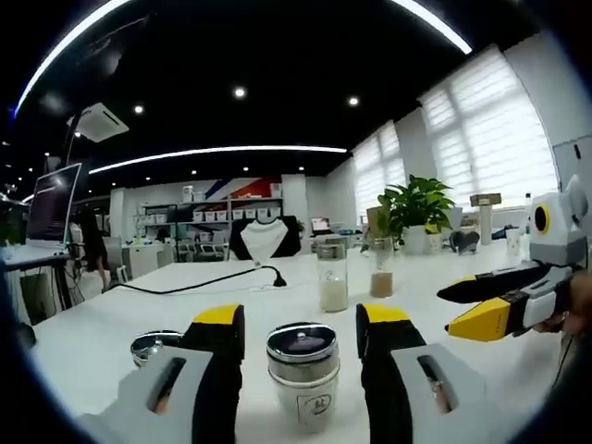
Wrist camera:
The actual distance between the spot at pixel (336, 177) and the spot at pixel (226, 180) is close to 10.0 feet.
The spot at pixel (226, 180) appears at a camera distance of 16.7 feet.
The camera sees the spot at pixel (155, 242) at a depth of 10.2 feet.
